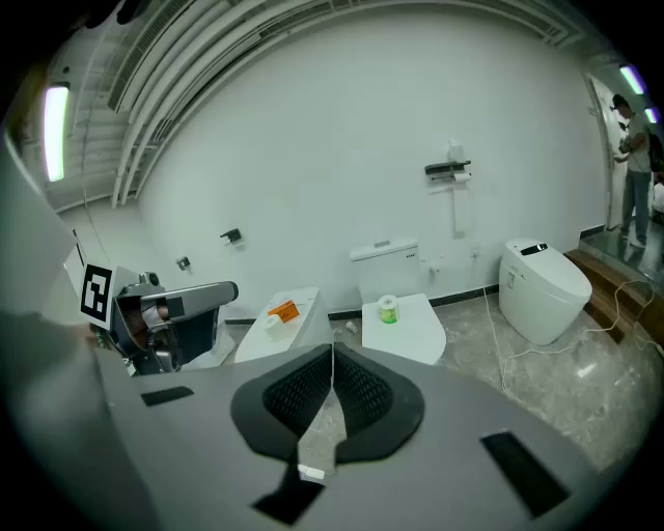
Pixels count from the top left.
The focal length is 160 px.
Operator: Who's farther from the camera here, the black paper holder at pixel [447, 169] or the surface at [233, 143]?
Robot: The surface at [233, 143].
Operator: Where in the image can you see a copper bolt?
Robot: Copper bolt not visible.
